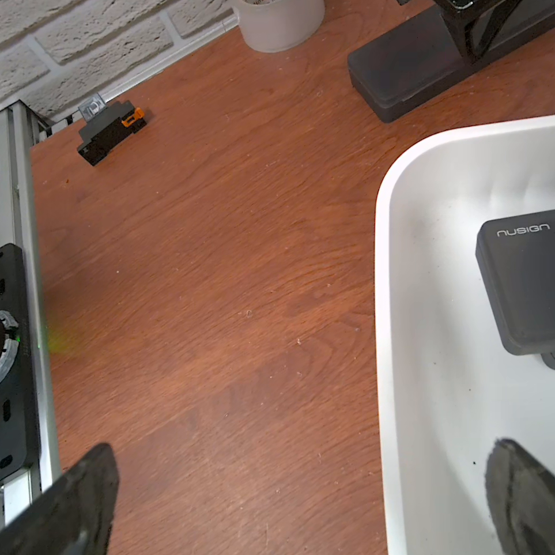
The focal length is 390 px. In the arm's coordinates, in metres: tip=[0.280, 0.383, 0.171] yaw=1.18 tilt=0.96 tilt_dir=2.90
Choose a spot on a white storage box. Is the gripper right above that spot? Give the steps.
White storage box: pixel (382, 239)
Spot straight below the gripper: (363, 464)
Gap right in the image ≈ 0.023 m
Gap up in the image ≈ 0.104 m
Image right, in the arm's axes = (cos(yaw), sin(yaw)) = (cos(1.18), sin(1.18)) = (0.381, 0.925)
Image up, in the arm's axes = (-sin(yaw), cos(yaw)) = (-0.925, 0.381)
Move = gap right × image right + gap up × image up = 0.023 × (0.381, 0.925) + 0.104 × (-0.925, 0.381) = (-0.087, 0.061) m
Target = tip + move = (0.280, 0.383) + (-0.087, 0.061) = (0.193, 0.444) m
Distance to move = √((-0.087)² + 0.061²) = 0.106 m
Lined up (within 0.02 m)? 0.106 ≥ 0.02, so no
